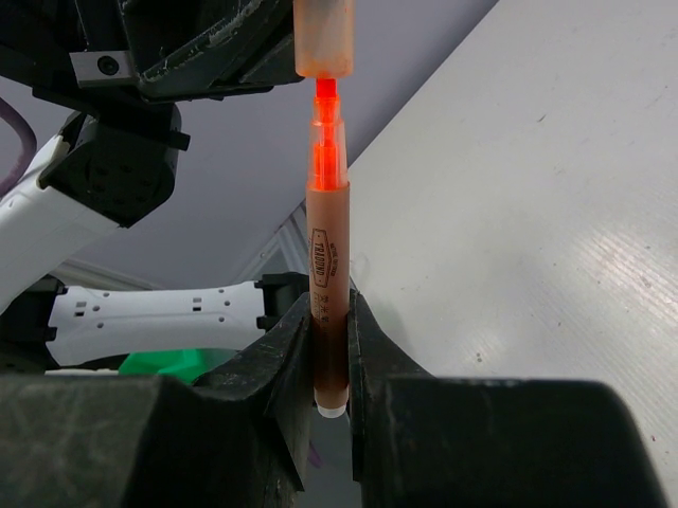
Kindly provide the distance between the surface at (599, 292) and the surface at (149, 74). I need it in centimetres. Roughly is fine. Format: JSON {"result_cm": 38}
Say the depth of the surface at (594, 47). I need it in centimetres. Roughly is fine. Format: JSON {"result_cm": 46}
What is the true 3D distance from the surface at (528, 260) to the surface at (596, 242) in centimetres? Roughly is fine. Format: JSON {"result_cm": 6}
